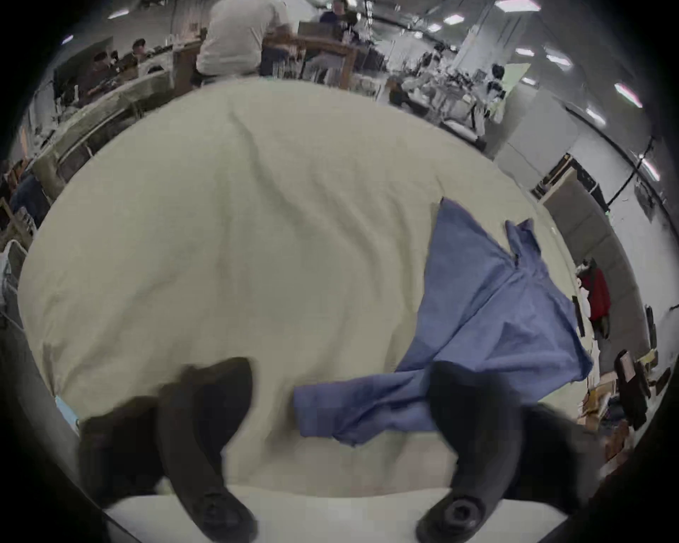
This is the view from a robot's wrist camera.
Please determine whether the point at (x=280, y=127) is closer to the camera than the point at (x=209, y=154). Nope.
Depth-wise, the point at (x=461, y=191) or the point at (x=265, y=226): which comes first? The point at (x=265, y=226).
Report the depth value at the point at (x=314, y=210). (Unit: millimetres) About 221 mm.
